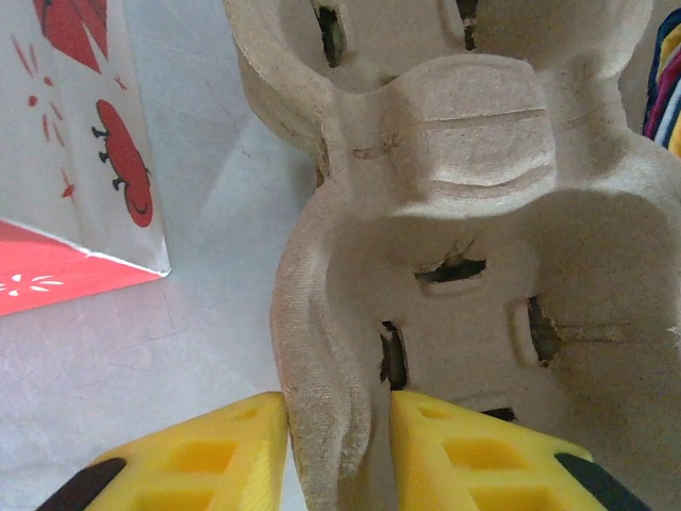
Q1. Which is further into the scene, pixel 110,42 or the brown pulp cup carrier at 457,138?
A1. Pixel 110,42

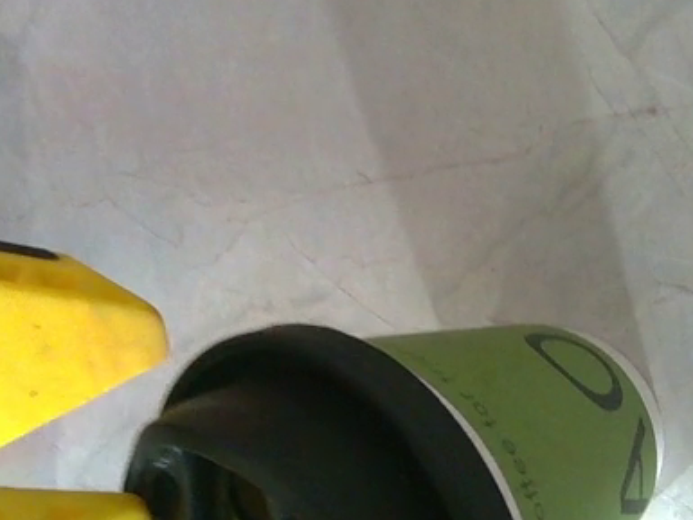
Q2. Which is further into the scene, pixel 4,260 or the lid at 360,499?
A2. Pixel 4,260

